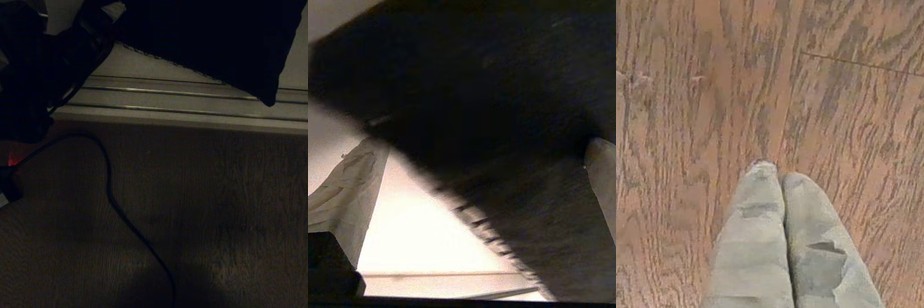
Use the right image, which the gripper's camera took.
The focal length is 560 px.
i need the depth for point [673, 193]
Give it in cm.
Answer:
50.1 cm
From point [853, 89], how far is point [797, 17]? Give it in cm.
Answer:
7.8 cm
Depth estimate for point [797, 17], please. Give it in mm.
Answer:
484 mm
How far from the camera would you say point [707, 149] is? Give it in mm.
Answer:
497 mm
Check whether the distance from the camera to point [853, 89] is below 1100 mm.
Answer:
yes
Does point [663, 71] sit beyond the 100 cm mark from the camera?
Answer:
no
